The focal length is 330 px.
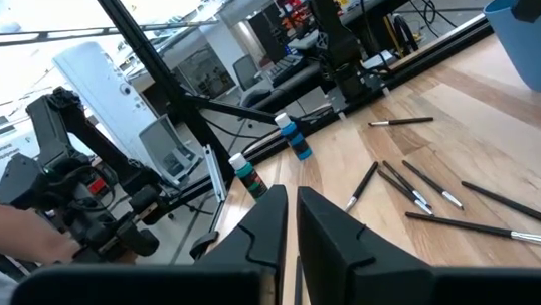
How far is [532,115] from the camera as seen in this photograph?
39.4cm

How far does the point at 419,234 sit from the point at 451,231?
29mm

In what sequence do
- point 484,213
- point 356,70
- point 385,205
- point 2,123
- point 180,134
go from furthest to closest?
point 2,123 > point 180,134 > point 356,70 > point 385,205 > point 484,213

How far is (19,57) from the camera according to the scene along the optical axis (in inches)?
153.83

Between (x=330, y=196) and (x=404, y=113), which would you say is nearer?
(x=330, y=196)

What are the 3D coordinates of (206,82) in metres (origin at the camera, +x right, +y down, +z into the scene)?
(-1.016, -1.118, 5.146)

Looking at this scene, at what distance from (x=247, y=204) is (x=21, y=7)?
4157 millimetres

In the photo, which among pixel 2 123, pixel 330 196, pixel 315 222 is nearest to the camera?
pixel 315 222

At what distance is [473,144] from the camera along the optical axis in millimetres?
410

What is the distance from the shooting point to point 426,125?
51.1 centimetres

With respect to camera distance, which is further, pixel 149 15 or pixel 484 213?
pixel 149 15

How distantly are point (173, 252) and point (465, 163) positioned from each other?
283.2 centimetres

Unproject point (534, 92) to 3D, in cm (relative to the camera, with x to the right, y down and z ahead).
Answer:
(34.2, -7.8, 42.9)

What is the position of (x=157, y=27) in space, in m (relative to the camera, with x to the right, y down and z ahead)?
(-1.727, -1.902, 4.881)

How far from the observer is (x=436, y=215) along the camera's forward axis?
346 millimetres

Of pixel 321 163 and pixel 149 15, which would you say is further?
pixel 149 15

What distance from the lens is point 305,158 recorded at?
67.7 centimetres

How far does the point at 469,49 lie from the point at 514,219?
502mm

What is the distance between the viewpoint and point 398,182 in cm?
43.0

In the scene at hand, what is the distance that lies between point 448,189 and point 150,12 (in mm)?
5365

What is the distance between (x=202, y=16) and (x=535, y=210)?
5348mm

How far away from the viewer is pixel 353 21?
1.088 meters

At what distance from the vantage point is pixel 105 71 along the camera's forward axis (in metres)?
3.514
